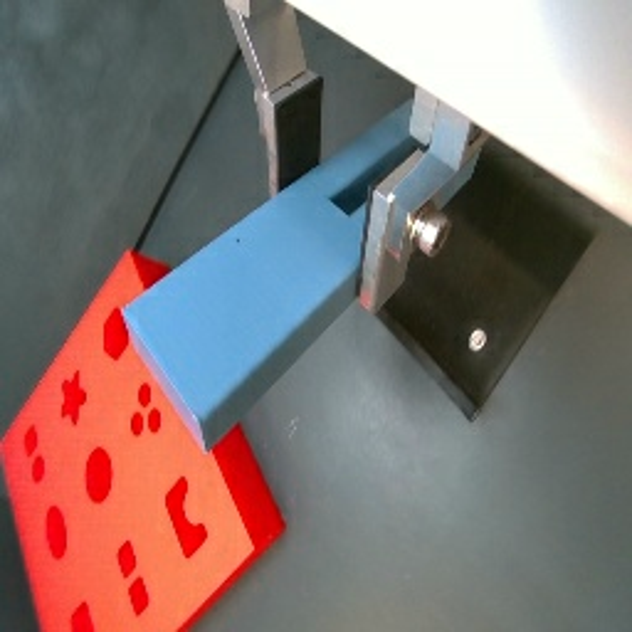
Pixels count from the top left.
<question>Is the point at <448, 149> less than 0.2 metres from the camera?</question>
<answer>yes</answer>
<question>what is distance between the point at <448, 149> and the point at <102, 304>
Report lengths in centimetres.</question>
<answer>34.6 centimetres</answer>
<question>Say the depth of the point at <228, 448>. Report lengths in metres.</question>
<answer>0.313 metres</answer>
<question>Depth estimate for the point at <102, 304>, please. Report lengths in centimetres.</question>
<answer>36.1 centimetres</answer>
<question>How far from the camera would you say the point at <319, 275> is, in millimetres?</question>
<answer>134 millimetres</answer>
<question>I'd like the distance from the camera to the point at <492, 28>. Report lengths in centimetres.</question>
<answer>6.2 centimetres</answer>
